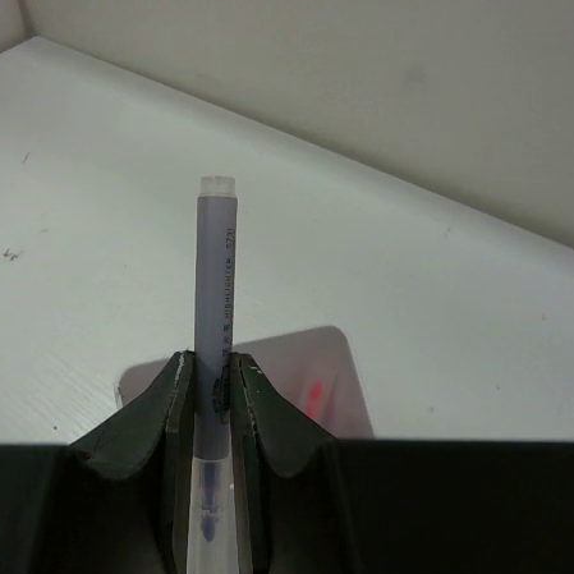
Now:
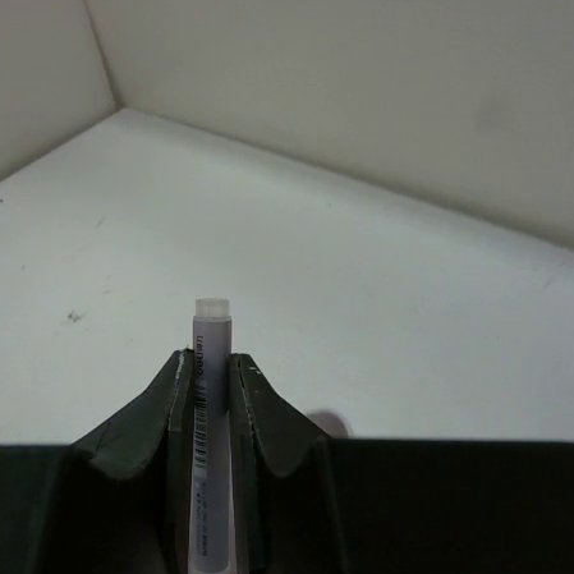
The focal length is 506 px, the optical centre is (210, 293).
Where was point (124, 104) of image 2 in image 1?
[36, 31]
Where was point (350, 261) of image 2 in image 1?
[283, 208]
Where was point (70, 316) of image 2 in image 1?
[6, 254]
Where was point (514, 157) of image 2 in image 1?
[427, 122]
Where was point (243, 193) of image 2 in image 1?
[175, 137]
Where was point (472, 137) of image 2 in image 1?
[393, 100]
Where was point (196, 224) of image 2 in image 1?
[130, 165]
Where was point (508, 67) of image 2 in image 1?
[431, 38]
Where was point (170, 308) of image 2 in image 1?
[113, 248]
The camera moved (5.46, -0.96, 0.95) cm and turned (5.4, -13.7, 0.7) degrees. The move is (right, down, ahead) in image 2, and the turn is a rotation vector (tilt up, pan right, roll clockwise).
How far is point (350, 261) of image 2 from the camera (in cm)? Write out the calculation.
Match in image 1: (283, 208)
Lens distortion: small
Corrected for the turn = (283, 208) rotated by (-5.4, 13.7, -0.7) degrees = (411, 251)
Parallax in x = 411 - 350 = 61 px
Pixels from centre = 411 - 210 = 201 px
Depth = (focal length · move right - pixels from centre · move ahead) / parallax = (506 · 5.46 - 201 · 0.95) / 61 = (2762.76 - 190.95) / 61 = 2571.81 / 61 = 42.2 cm
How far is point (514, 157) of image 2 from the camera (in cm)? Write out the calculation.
Match in image 1: (427, 122)
Lens distortion: small
Corrected for the turn = (427, 122) rotated by (-5.4, 13.7, -0.7) degrees = (578, 150)
Parallax in x = 578 - 514 = 64 px
Pixels from centre = 578 - 210 = 368 px
Depth = (focal length · move right - pixels from centre · move ahead) / parallax = (506 · 5.46 - 368 · 0.95) / 64 = (2762.76 - 349.6) / 64 = 2413.16 / 64 = 37.7 cm
